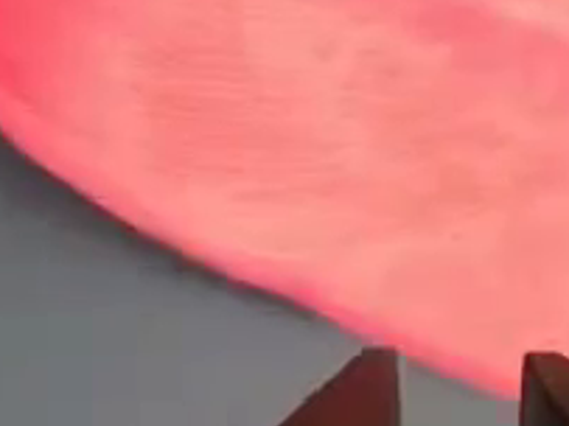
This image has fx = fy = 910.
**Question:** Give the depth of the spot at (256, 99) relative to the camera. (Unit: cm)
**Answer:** 28.9

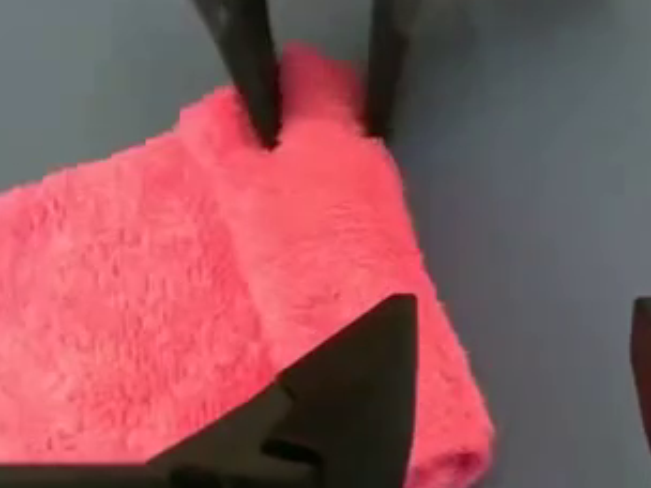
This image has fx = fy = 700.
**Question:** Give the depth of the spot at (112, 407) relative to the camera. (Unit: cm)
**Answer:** 21.5

